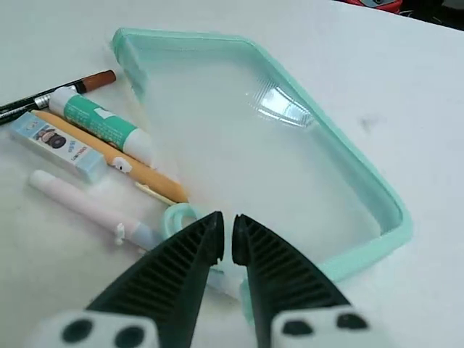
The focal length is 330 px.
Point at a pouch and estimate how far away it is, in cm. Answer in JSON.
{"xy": [239, 138], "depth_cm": 24.7}
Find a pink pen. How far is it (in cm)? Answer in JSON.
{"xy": [80, 199], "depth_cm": 19.0}
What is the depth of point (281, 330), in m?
0.072
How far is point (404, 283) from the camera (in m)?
0.209
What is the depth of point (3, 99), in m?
0.228
